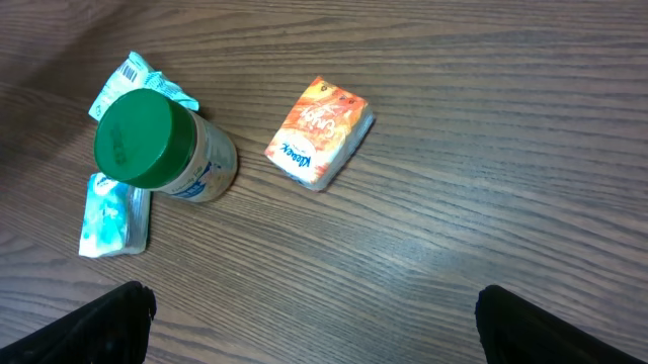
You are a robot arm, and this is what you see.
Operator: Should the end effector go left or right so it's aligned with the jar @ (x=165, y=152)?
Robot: left
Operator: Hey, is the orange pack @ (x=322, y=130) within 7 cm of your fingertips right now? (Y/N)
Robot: N
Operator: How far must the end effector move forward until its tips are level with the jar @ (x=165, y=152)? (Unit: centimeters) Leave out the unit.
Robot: 12.4
